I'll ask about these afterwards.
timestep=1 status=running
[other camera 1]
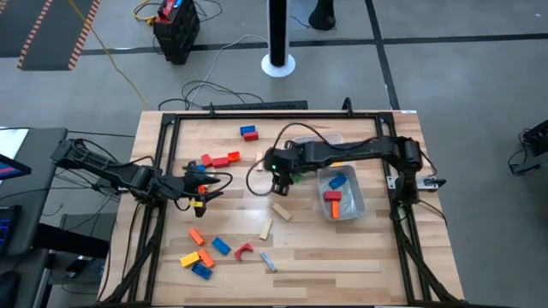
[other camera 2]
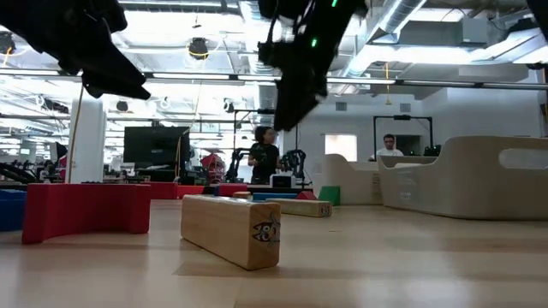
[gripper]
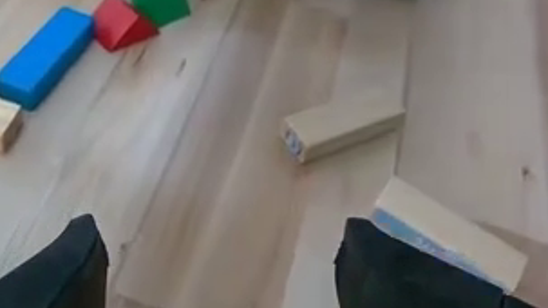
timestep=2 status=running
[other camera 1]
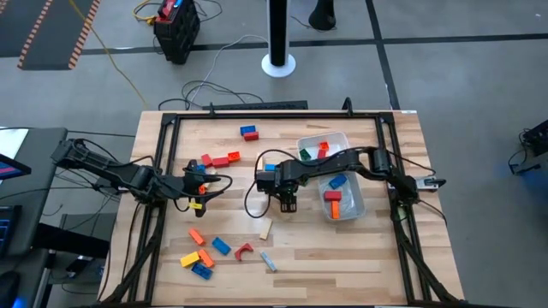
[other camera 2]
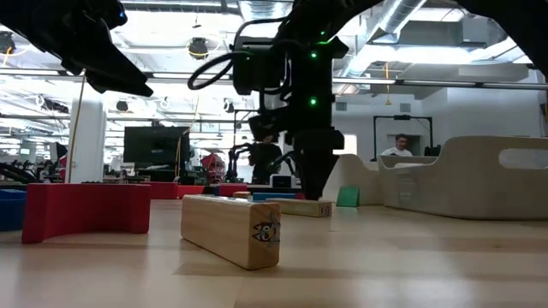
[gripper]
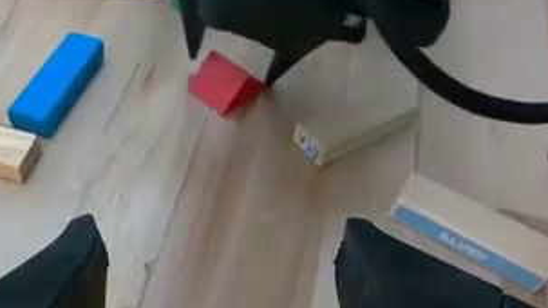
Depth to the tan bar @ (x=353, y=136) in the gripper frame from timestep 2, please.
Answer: 33.8 cm
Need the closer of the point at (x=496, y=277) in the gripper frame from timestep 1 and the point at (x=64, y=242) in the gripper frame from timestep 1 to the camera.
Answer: the point at (x=64, y=242) in the gripper frame from timestep 1
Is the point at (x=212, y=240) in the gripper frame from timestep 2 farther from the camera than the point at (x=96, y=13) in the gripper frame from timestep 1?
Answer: nope
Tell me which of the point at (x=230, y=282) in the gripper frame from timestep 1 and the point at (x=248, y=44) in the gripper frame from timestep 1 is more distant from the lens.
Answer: the point at (x=248, y=44) in the gripper frame from timestep 1
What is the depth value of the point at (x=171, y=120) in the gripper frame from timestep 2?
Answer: 34.1 cm
